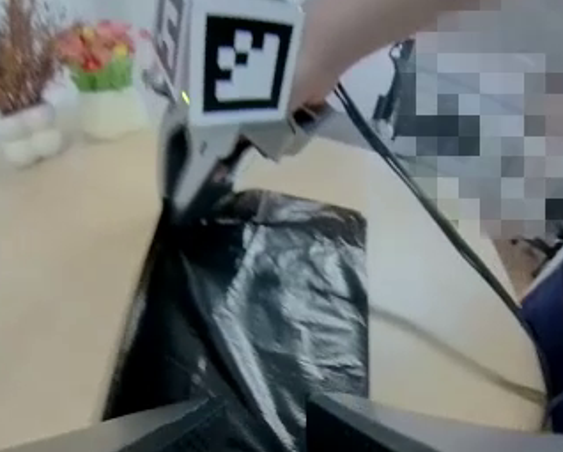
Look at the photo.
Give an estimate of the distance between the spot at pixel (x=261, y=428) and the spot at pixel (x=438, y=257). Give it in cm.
roughly 25.6cm
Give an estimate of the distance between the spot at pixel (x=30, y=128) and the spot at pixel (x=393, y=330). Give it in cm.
roughly 52.7cm
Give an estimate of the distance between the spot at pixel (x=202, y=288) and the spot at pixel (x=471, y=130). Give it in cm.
roughly 332.6cm
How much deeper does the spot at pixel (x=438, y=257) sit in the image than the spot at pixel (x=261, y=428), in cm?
roughly 15.4cm
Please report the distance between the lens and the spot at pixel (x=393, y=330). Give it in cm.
roughly 19.5cm
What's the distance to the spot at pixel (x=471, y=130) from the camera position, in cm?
roughly 253.5cm
